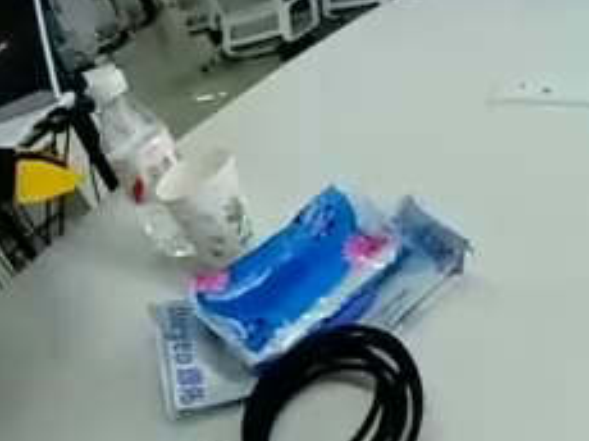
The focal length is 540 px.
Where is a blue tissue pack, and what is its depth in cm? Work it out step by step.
Pixel: (346, 262)
Edges: (229, 346), (427, 212)
Apparent size = sqrt((427 - 229)^2 + (346 - 212)^2) = 239 px
Physical size: about 15.5 cm
Distance = focal length * physical size / apparent size = 540 * 15.5 / 239 = 35.0 cm
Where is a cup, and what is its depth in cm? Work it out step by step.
Pixel: (203, 198)
Edges: (180, 227), (239, 186)
Apparent size = sqrt((239 - 180)^2 + (227 - 186)^2) = 72 px
Physical size: about 5.6 cm
Distance = focal length * physical size / apparent size = 540 * 5.6 / 72 = 42.0 cm
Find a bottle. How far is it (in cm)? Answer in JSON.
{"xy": [142, 147], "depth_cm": 41.5}
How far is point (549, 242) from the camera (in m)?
0.34
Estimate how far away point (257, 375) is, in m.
0.32
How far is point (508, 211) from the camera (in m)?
0.38
